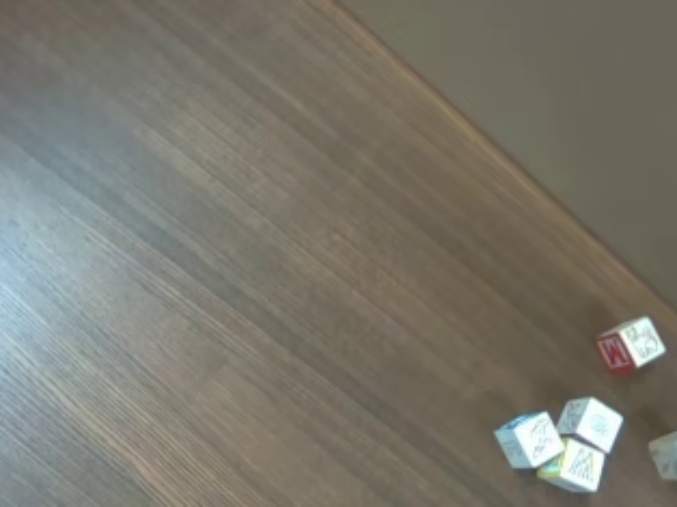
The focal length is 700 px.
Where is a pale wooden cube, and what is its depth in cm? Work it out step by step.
Pixel: (591, 419)
Edge pixels: (563, 410), (615, 433)
Apparent size = √((615 - 563)² + (433 - 410)²) = 57 px
Actual size ≈ 3.9 cm
Depth = focal length · actual size / apparent size = 700 · 3.9 / 57 = 47.9 cm
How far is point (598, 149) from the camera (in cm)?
52.4
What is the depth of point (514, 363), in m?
0.532
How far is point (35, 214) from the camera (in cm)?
48.3
